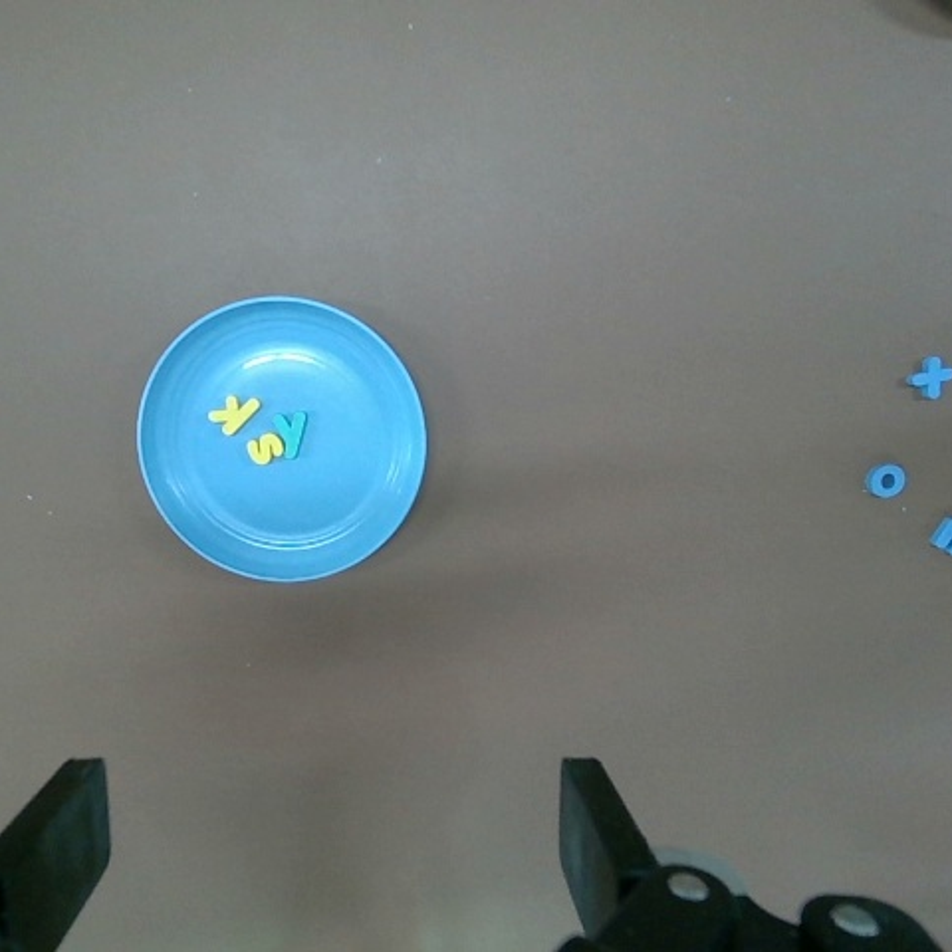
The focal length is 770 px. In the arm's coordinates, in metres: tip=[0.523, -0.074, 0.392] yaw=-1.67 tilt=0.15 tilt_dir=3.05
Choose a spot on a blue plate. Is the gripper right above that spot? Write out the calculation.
Blue plate: at (280, 520)
Going straight down, the gripper lands at: (369, 443)
Offset right in the image: about -0.065 m
Offset up in the image: about -0.055 m
Image right, in the arm's axes = (cos(yaw), sin(yaw)) = (cos(-1.67), sin(-1.67)) = (-0.099, -0.995)
Image up, in the arm's axes = (-sin(yaw), cos(yaw)) = (0.995, -0.099)
Move = offset right * image right + offset up * image up = -0.065 * (-0.099, -0.995) + (-0.055) * (0.995, -0.099) = (-0.048, 0.070) m
Target = tip + move = (0.523, -0.074) + (-0.048, 0.070) = (0.475, -0.004) m
Length of the move = sqrt((-0.048)^2 + 0.070^2) = 0.085 m
Lined up (within 0.02 m)? 0.085 >= 0.02, so no
